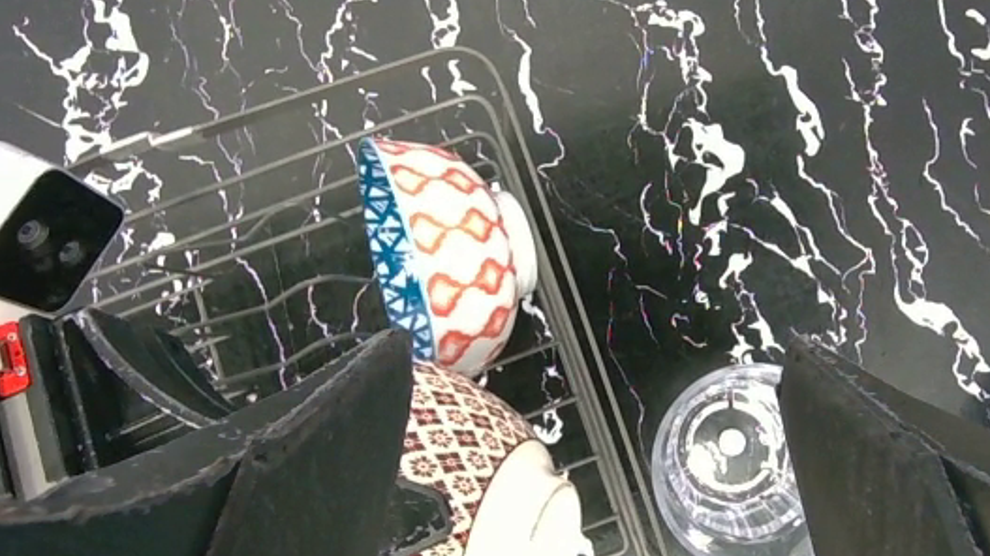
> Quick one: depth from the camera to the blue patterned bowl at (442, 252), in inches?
10.8 in
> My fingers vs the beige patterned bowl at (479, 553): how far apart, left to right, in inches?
1.3 in to the left
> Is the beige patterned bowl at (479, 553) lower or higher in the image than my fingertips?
lower
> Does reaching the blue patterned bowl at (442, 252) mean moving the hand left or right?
left
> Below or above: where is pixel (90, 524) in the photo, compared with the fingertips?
below
